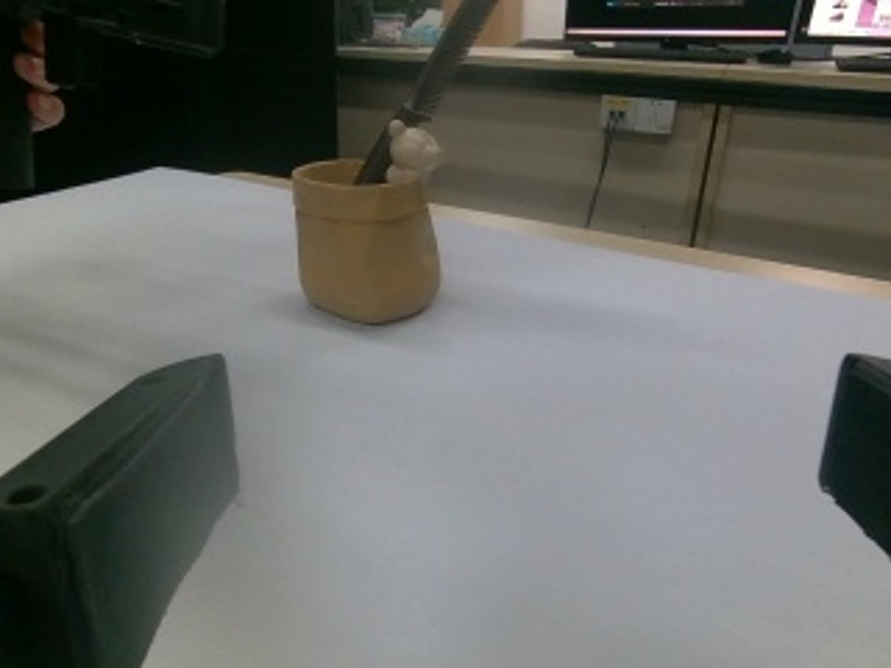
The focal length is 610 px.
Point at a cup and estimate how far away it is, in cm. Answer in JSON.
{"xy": [368, 257], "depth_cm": 32.6}
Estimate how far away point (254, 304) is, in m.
0.366
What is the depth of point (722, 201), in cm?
143.4
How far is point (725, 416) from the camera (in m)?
0.269
